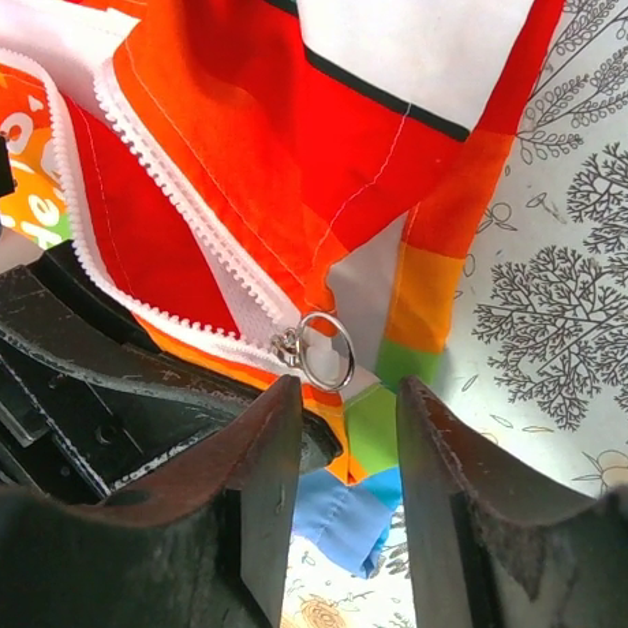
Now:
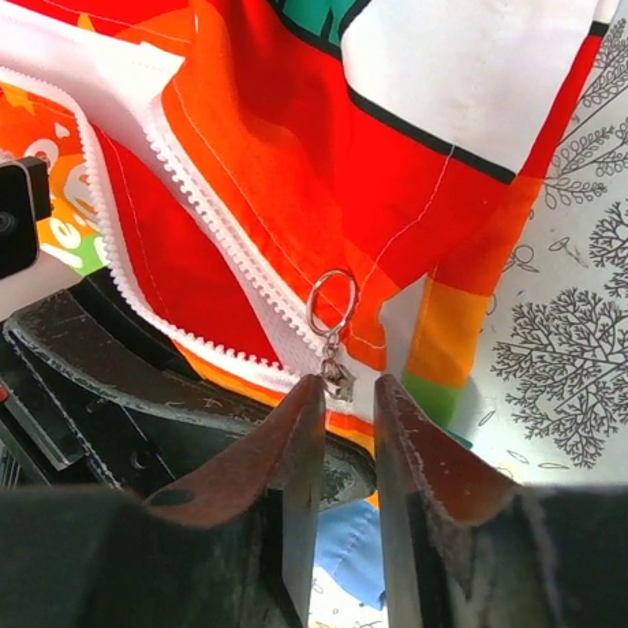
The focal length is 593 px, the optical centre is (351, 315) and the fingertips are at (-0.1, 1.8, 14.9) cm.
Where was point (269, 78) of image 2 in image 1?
[225, 37]
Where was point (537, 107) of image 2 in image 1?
[491, 60]
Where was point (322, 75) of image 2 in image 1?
[283, 34]
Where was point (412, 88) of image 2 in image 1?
[368, 43]
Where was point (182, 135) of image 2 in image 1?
[133, 97]
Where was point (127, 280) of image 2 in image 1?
[90, 253]
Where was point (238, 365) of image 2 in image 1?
[195, 336]
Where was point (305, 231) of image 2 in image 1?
[265, 196]
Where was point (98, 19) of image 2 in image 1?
out of view
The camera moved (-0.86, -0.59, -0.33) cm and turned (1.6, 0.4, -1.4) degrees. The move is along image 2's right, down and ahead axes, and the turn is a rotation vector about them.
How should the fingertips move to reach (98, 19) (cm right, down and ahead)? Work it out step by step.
Same point in image 1: out of view, so can't triangulate
Depth ~ 21.8 cm
Right of the camera ~ -9.4 cm
Down from the camera ~ -11.0 cm
Offset = (right, down, depth) - fingertips = (-9.4, -11.0, 21.8) - (-0.1, 1.8, 14.9) = (-9.3, -12.8, 6.9) cm
Between the fingers? no
